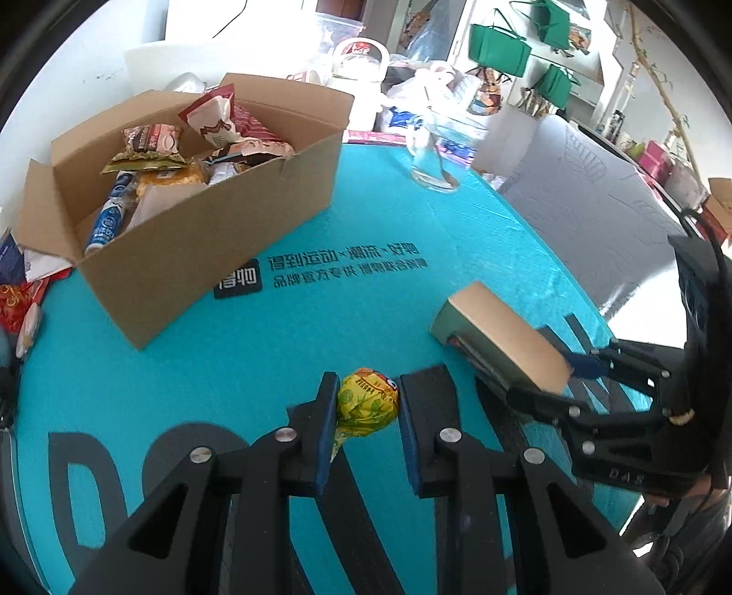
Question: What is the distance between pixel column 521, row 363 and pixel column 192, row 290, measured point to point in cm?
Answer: 22.0 cm

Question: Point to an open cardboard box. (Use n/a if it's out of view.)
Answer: column 206, row 234

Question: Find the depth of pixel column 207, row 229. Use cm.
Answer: 14.9 cm

